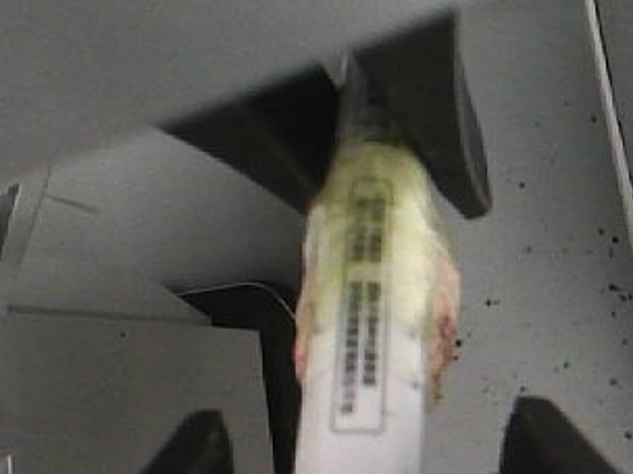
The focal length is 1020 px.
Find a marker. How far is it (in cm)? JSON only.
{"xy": [361, 352], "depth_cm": 12.3}
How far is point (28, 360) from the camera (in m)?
0.62
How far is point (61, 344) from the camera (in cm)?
65.6
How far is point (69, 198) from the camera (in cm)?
124.7
